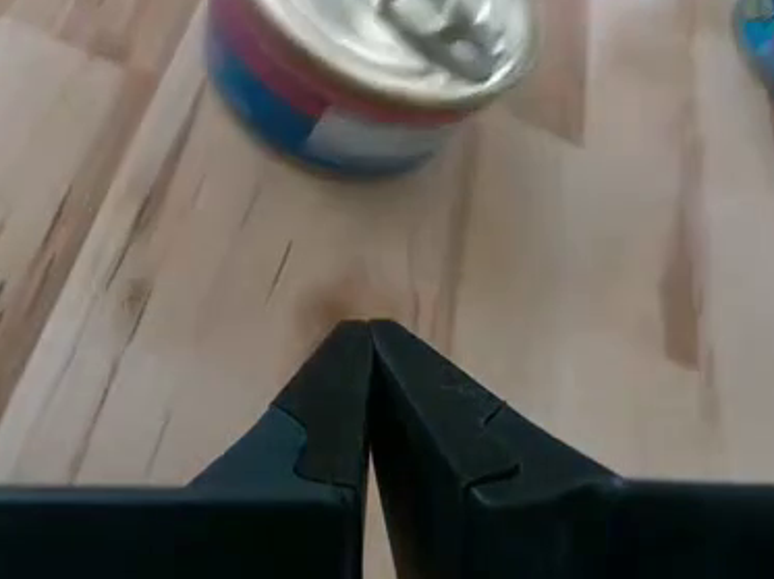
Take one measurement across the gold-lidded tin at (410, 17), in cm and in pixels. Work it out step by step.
Real size ≈ 8.2 cm
Edges: (208, 17), (530, 17)
Size in pixels = 530 − 208 = 322 px
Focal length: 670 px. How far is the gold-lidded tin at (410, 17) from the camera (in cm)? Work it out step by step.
Depth = focal length × real size / size in pixels = 670 × 8.2 / 322 = 17.1 cm
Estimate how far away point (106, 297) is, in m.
0.151
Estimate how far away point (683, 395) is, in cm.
19.4
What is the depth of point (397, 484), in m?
0.083
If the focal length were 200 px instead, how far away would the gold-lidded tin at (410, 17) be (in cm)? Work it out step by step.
Depth = focal length × real size / size in pixels = 200 × 8.2 / 322 = 5.1 cm
